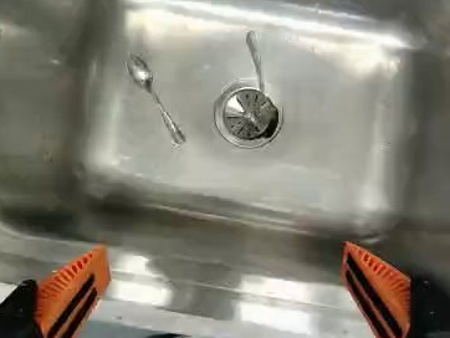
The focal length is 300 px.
**Question:** What's the as-the-crow-flies distance from the spoon at column 141, row 72 to the drain at column 245, row 114? Round it.
**Answer:** Around 18 centimeters

**Question:** Does the drain at column 245, row 114 fit in 5.6 centimeters of space side to side? True or false?
**Answer:** False

**Question:** How much distance separates the camera from the spoon at column 141, row 72? Round it.
**Answer:** Around 47 centimeters

**Question:** How far away does the drain at column 245, row 114 sit from the point where this was shot? Round it.
**Answer:** Around 49 centimeters

